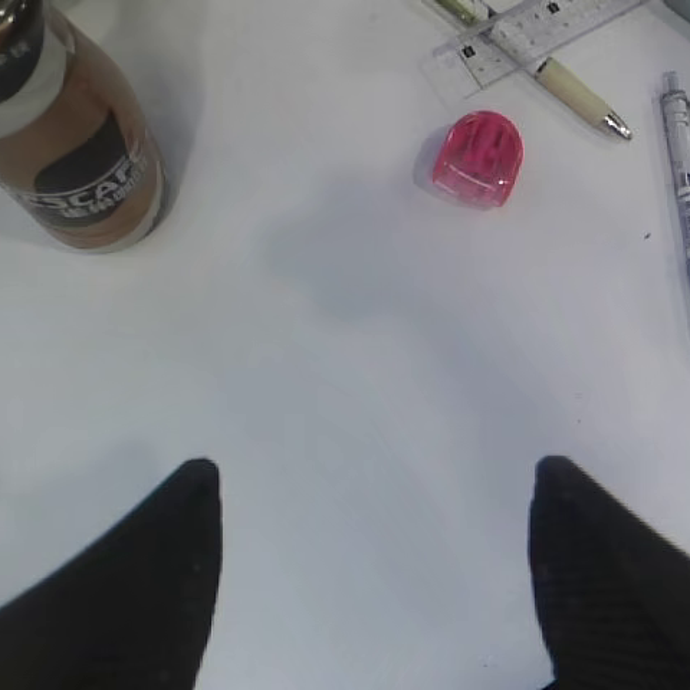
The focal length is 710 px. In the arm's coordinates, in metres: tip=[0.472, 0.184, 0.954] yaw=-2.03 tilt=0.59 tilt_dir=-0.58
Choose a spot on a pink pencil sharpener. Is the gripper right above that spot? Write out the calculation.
Pink pencil sharpener: at (480, 158)
Where the gripper would land: (335, 491)
Error right in the image ≈ 0.061 m
Error up in the image ≈ 0.146 m
Image right, in the arm's axes = (cos(yaw), sin(yaw)) = (cos(-2.03), sin(-2.03)) = (-0.443, -0.896)
Image up, in the arm's axes = (-sin(yaw), cos(yaw)) = (0.896, -0.443)
Move = error right * image right + error up * image up = 0.061 * (-0.443, -0.896) + 0.146 * (0.896, -0.443) = (0.104, -0.119) m
Goal = tip + move = (0.472, 0.184) + (0.104, -0.119) = (0.576, 0.065) m
Length of the move = sqrt(0.104^2 + (-0.119)^2) = 0.158 m
Lined up (within 0.02 m)? 0.158 >= 0.02, so no
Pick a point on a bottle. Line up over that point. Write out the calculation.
Bottle: at (49, 115)
Where the gripper would land: (335, 491)
Error right in the image ≈ -0.093 m
Error up in the image ≈ 0.111 m
Image right, in the arm's axes = (cos(yaw), sin(yaw)) = (cos(-2.03), sin(-2.03)) = (-0.443, -0.896)
Image up, in the arm's axes = (-sin(yaw), cos(yaw)) = (0.896, -0.443)
Move = error right * image right + error up * image up = -0.093 * (-0.443, -0.896) + 0.111 * (0.896, -0.443) = (0.141, 0.034) m
Goal = tip + move = (0.472, 0.184) + (0.141, 0.034) = (0.613, 0.218) m
Length of the move = sqrt(0.141^2 + 0.034^2) = 0.145 m
Lined up already (within 0.02 m)? 0.145 >= 0.02, so no
